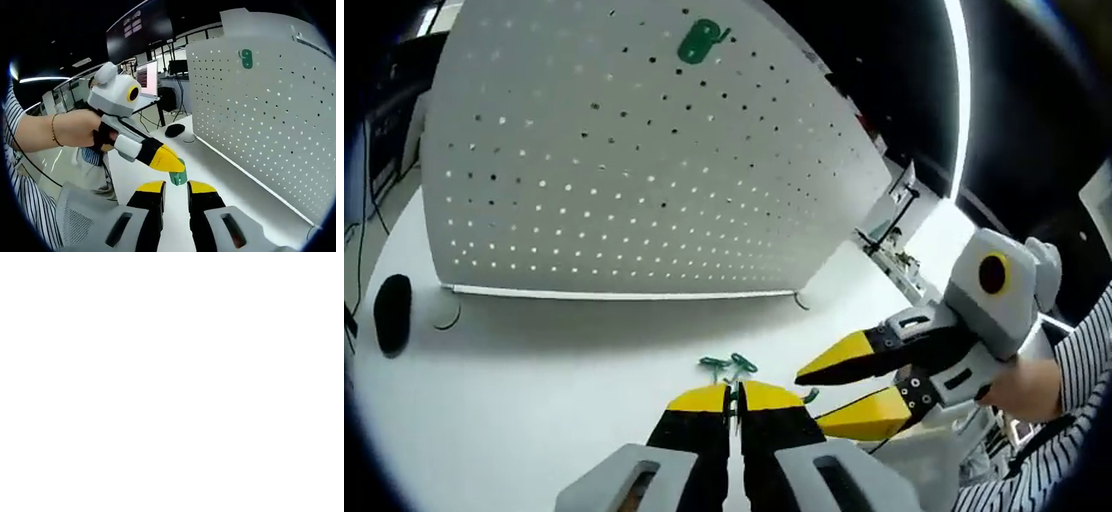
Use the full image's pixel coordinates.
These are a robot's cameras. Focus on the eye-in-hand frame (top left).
Does the black mouse at x=174, y=130 measure less than 7 cm from side to side? (yes/no) Answer: No
Distance, the white perforated mounting plate at x=262, y=105 to the black mouse at x=174, y=130? (in cm) Answer: Roughly 39.6 cm
What's the camera depth reading for the black mouse at x=174, y=130? (in cm) Answer: Roughly 52.2 cm
